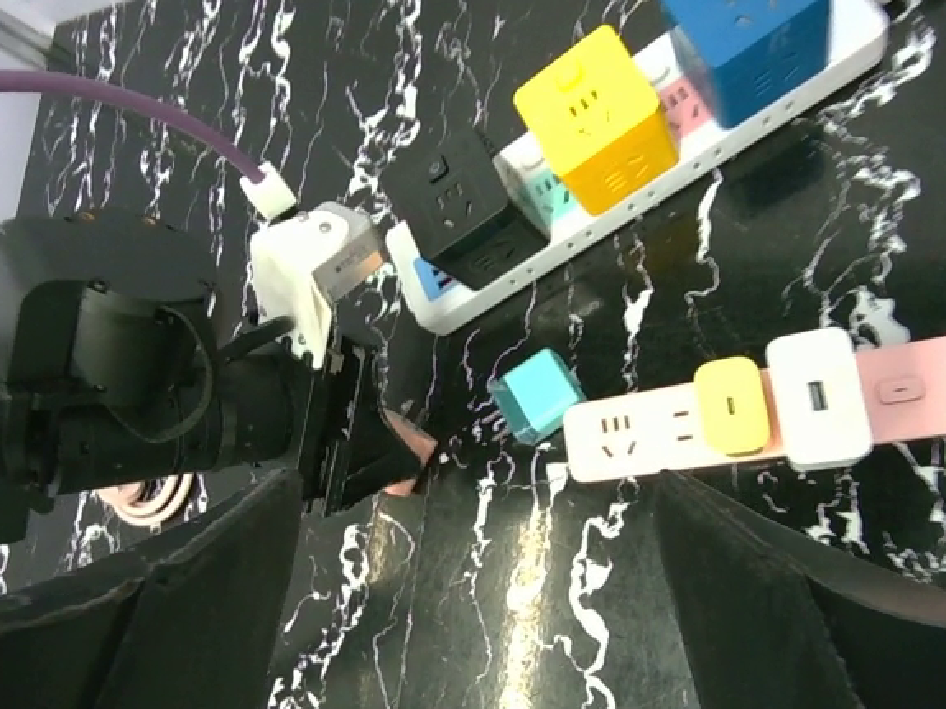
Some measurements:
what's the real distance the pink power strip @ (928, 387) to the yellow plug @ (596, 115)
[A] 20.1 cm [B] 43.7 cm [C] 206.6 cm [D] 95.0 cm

A

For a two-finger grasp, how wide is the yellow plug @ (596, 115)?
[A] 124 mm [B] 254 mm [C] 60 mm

C

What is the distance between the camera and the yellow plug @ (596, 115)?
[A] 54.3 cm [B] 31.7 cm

B

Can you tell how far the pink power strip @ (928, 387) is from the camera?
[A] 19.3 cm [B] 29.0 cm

B

